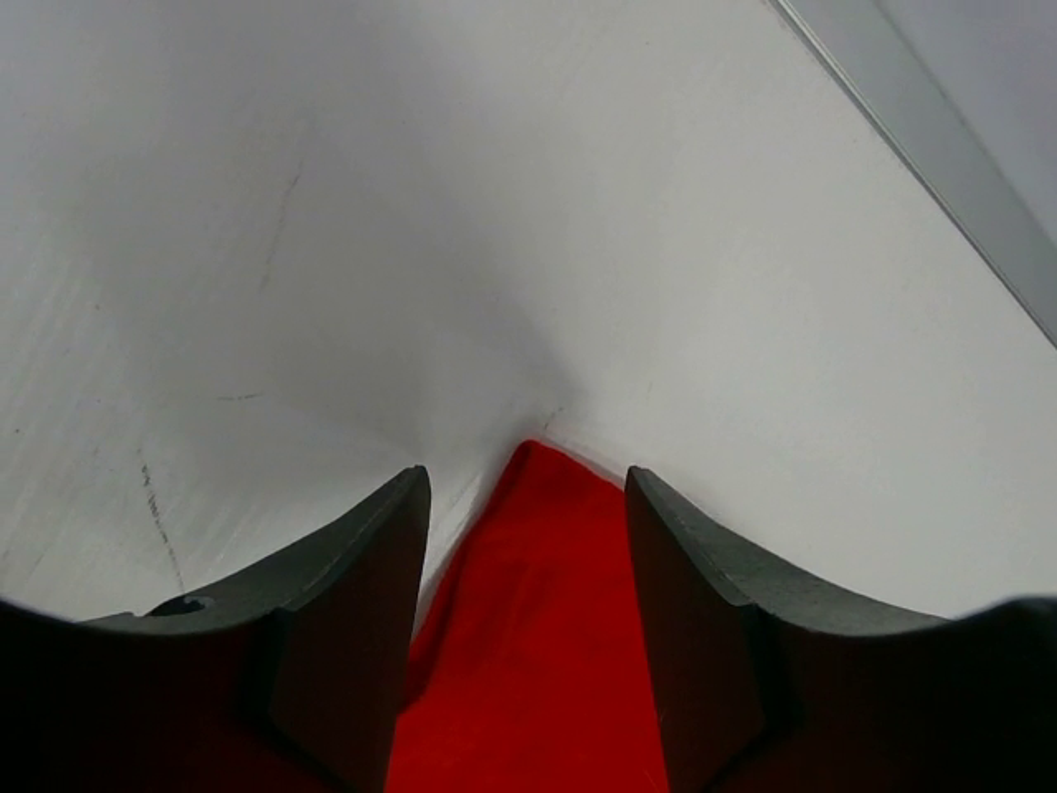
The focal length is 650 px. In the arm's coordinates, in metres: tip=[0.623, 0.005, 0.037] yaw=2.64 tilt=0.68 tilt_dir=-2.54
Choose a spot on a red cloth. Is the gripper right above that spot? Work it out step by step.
Red cloth: pixel (530, 698)
Where the gripper would land: (501, 454)
Offset right in the image ≈ 0.007 m
Offset up in the image ≈ -0.078 m
Image right, in the arm's axes = (cos(yaw), sin(yaw)) = (cos(2.64), sin(2.64)) = (-0.877, 0.481)
Image up, in the arm's axes = (-sin(yaw), cos(yaw)) = (-0.481, -0.877)
Move = offset right × image right + offset up × image up = 0.007 × (-0.877, 0.481) + (-0.078) × (-0.481, -0.877) = (0.031, 0.072) m
New position = tip + move = (0.623, 0.005) + (0.031, 0.072) = (0.654, 0.077) m
Distance to move = √(0.031² + 0.072²) = 0.078 m
Lined up (within 0.02 m)? 0.078 ≥ 0.02, so no
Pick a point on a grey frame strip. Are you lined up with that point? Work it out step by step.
Grey frame strip: pixel (853, 37)
Where the gripper would land: (501, 454)
Offset right in the image ≈ 0.097 m
Offset up in the image ≈ 0.103 m
Image right, in the arm's axes = (cos(yaw), sin(yaw)) = (cos(2.64), sin(2.64)) = (-0.877, 0.481)
Image up, in the arm's axes = (-sin(yaw), cos(yaw)) = (-0.481, -0.877)
Move = offset right × image right + offset up × image up = 0.097 × (-0.877, 0.481) + 0.103 × (-0.481, -0.877) = (-0.135, -0.044) m
New position = tip + move = (0.623, 0.005) + (-0.135, -0.044) = (0.488, -0.039) m
Distance to move = √((-0.135)² + (-0.044)²) = 0.142 m
Lined up (within 0.02 m)? 0.142 ≥ 0.02, so no
